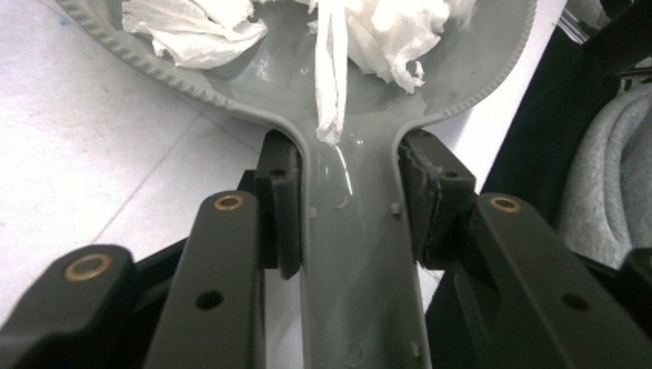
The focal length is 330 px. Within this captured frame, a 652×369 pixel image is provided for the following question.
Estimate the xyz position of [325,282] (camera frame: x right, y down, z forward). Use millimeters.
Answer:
(0, 24, 81)

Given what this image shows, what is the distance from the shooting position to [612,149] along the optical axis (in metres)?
0.218

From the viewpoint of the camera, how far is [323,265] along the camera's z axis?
0.083 metres

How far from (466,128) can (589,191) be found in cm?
12.0

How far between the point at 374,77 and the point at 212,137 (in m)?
0.060

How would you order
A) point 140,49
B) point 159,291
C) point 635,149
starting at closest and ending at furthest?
point 159,291, point 140,49, point 635,149

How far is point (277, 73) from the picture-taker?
4.38 inches

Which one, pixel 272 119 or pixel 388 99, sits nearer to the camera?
pixel 272 119

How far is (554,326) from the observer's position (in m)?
0.047

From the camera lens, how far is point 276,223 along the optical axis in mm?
79

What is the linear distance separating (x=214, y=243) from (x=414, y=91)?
0.087m

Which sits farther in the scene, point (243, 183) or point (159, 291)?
point (243, 183)

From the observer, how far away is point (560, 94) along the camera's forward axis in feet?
0.833

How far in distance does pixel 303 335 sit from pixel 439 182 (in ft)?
0.160

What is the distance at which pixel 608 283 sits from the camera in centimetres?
6.7

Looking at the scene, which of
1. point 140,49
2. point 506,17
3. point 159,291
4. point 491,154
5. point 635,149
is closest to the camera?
point 159,291

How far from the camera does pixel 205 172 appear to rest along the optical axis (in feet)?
0.348

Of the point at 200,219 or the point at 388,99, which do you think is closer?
the point at 200,219

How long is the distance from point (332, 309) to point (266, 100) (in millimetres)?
66

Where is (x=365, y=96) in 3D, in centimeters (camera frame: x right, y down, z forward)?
(1.4, -3.1, 11.6)

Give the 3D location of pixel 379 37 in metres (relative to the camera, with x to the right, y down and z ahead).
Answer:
(0.019, -0.052, 0.117)

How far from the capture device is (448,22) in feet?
0.411

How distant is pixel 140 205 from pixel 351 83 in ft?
0.258
